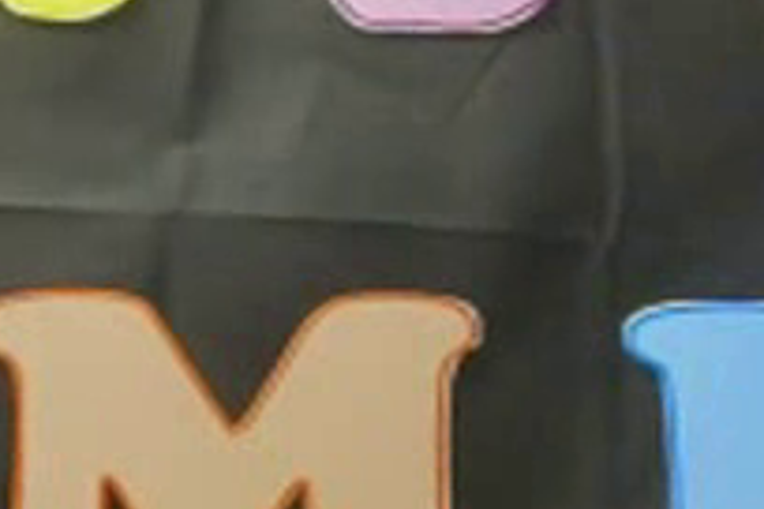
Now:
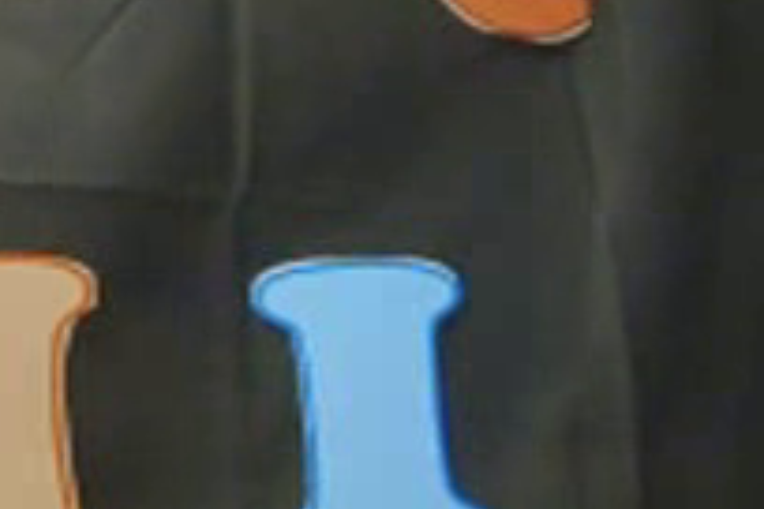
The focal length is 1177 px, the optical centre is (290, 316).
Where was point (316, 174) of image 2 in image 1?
[682, 218]
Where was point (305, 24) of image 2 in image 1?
[667, 72]
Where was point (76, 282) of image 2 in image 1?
[461, 320]
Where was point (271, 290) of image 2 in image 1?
[641, 330]
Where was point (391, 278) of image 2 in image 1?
[754, 321]
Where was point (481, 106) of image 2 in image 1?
out of view
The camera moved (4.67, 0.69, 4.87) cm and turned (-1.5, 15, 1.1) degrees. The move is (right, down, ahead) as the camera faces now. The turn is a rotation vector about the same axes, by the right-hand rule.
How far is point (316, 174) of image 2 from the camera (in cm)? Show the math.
In image 1: (682, 218)
Lens distortion: too large to triangulate
Estimated depth ≈ 85.6 cm
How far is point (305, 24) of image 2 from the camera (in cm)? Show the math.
In image 1: (667, 72)
Lens distortion: too large to triangulate
Estimated depth ≈ 88.7 cm
